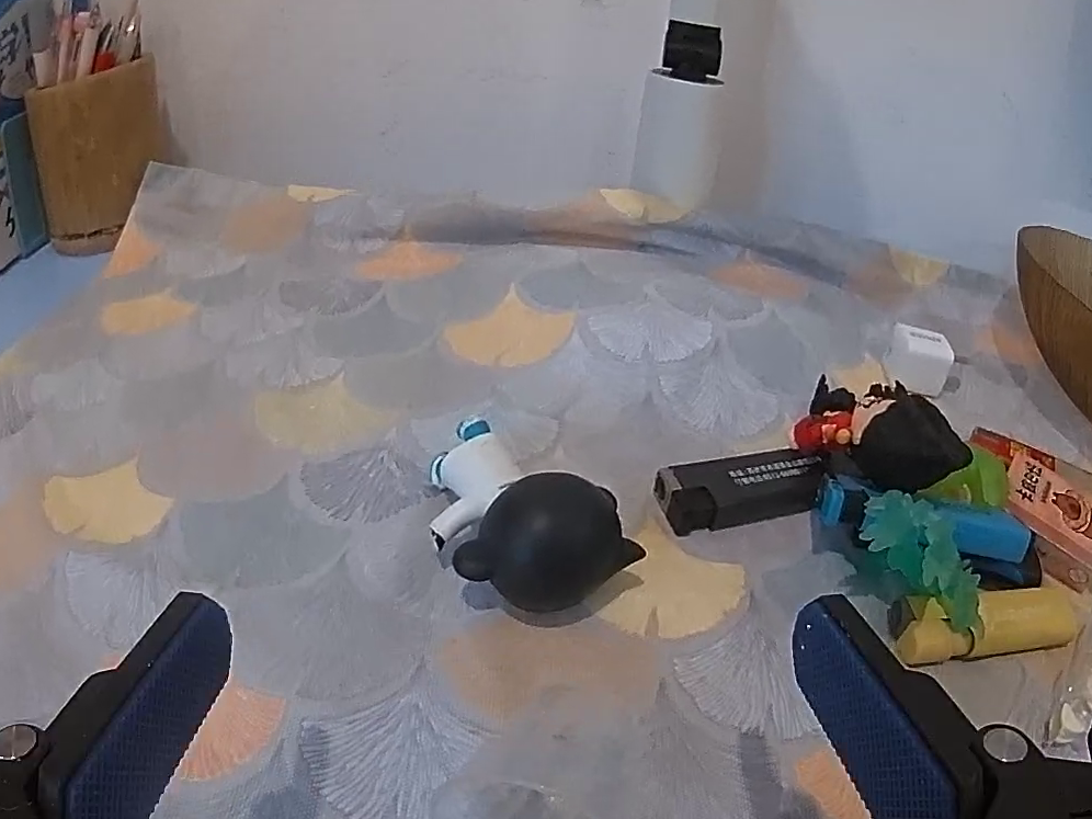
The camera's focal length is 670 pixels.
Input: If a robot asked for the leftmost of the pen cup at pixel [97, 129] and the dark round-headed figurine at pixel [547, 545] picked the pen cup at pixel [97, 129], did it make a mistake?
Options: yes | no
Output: no
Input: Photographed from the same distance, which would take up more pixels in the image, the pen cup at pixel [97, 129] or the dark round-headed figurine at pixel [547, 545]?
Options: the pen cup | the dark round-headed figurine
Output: the pen cup
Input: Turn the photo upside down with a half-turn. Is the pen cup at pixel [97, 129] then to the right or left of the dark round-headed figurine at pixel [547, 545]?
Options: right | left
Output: right
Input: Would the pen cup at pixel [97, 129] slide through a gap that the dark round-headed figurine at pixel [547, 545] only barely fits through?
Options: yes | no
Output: no
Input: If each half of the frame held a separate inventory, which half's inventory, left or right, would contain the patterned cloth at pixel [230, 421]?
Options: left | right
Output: left
